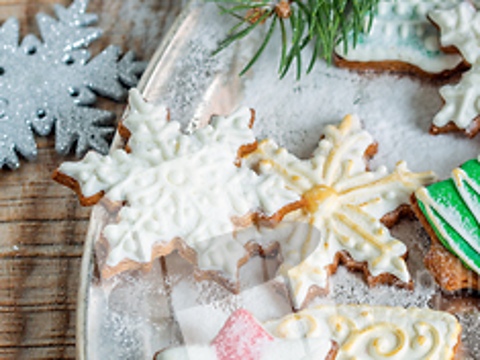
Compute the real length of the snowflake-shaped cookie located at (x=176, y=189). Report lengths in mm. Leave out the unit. 95
